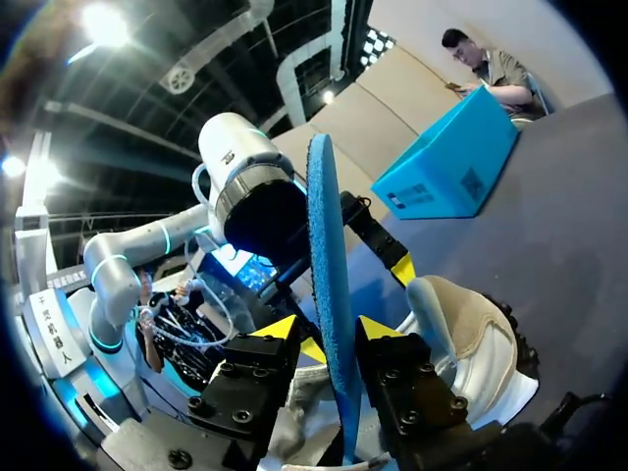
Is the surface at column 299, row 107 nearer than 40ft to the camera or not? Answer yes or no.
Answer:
Yes
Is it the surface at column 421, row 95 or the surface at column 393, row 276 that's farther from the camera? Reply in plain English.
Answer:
The surface at column 421, row 95 is the more distant one.
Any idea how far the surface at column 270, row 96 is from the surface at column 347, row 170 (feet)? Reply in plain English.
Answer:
~12.8ft
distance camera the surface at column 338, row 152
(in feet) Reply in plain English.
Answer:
6.9ft from the camera.
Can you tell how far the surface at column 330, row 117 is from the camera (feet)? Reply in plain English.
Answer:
Looks like 6.8ft.
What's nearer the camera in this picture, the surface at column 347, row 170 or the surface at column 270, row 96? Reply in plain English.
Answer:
The surface at column 347, row 170.
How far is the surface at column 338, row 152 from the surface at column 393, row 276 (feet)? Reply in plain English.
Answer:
Looks like 7.2ft.
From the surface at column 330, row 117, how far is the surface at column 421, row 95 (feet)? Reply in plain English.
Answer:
Looks like 3.7ft.
